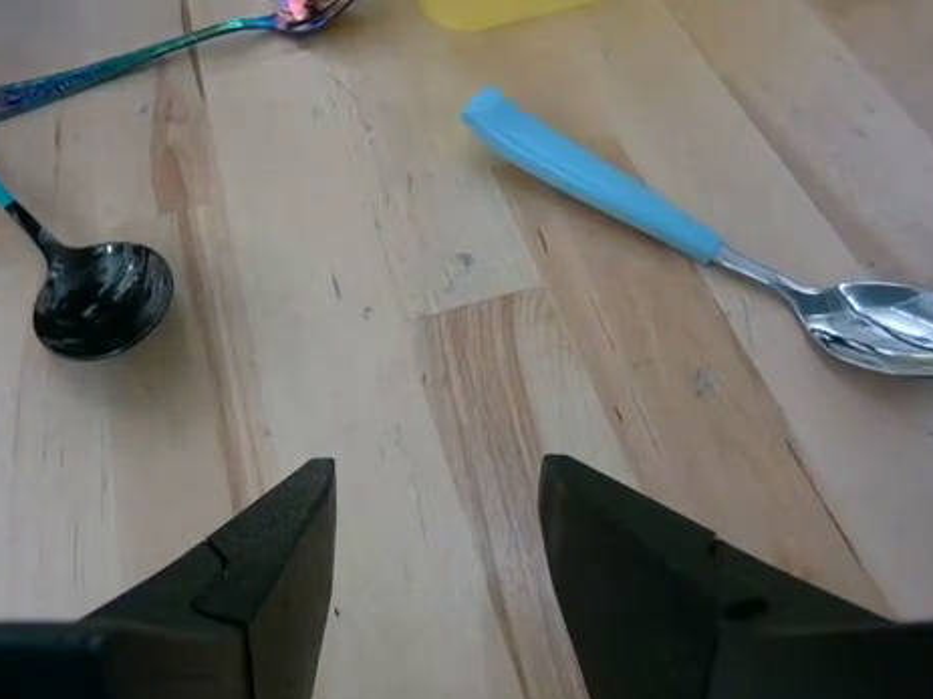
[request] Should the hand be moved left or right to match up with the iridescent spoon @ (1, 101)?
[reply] Left
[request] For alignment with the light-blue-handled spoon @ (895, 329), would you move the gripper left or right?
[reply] Right
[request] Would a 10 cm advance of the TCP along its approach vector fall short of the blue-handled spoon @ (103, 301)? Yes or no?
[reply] No
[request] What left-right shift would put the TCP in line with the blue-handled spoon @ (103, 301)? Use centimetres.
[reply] Left 8.8 cm
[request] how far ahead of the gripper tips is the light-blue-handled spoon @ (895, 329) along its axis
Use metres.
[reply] 0.059 m
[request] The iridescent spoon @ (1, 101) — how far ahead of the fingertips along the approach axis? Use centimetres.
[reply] 16.9 cm
